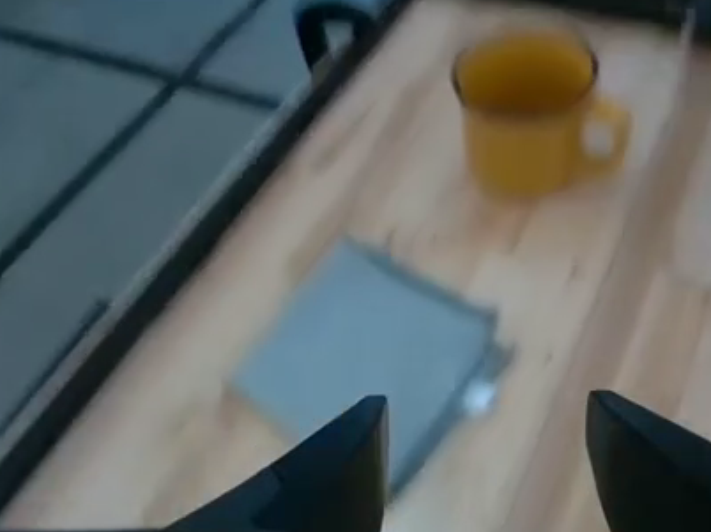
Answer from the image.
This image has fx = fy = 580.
### Based on this photo, does the yellow mug located at x=545, y=128 appear left of the end effector? Return a boolean.
false

### To land on the yellow mug located at x=545, y=128, should the grey cloth located at x=374, y=336 move up or down on screen?
up

### Taking the yellow mug located at x=545, y=128 as the fixed target, in which direction, right or left, must the grey cloth located at x=374, y=336 travel within the frame?
right

### would the gripper's fingertips end up short of the grey cloth located at x=374, y=336 after going 6 inches forward? Return a boolean.
true

